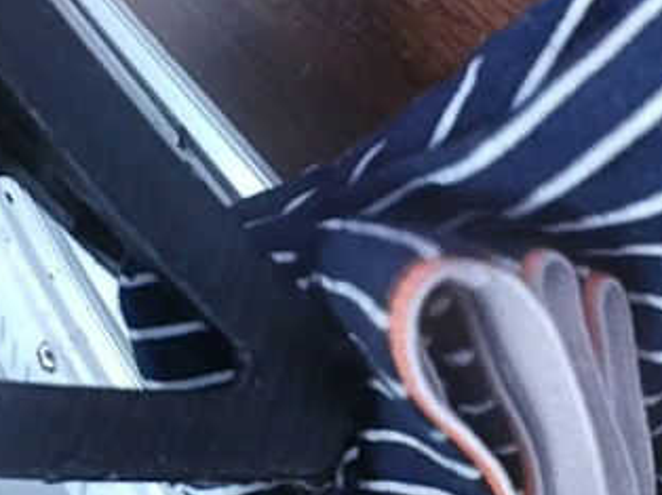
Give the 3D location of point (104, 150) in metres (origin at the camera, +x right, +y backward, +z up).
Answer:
(-0.022, -0.067, 0.010)

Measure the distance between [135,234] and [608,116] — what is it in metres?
0.05

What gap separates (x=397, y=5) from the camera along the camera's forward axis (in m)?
0.10

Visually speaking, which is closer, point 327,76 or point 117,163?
point 117,163

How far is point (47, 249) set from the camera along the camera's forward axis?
20.2 centimetres

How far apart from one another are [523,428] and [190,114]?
101mm

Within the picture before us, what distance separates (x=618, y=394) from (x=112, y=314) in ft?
0.46

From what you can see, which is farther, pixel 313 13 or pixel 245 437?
pixel 313 13

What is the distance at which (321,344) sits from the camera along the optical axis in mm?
79

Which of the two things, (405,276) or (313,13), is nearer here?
(405,276)

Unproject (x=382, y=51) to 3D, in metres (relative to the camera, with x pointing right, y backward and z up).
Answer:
(0.008, -0.104, 0.029)

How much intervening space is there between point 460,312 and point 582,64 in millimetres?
29

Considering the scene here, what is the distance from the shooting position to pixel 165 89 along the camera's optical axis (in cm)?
15.4

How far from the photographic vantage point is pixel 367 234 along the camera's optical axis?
0.258 ft

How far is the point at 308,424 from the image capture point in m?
0.08

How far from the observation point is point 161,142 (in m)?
0.07

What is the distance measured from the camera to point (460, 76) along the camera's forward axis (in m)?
0.08

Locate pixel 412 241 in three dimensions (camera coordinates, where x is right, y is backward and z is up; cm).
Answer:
(0.8, -7.5, 0.1)

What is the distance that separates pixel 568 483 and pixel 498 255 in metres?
0.03

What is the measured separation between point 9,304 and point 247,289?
0.19m

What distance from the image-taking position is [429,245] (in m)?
0.07
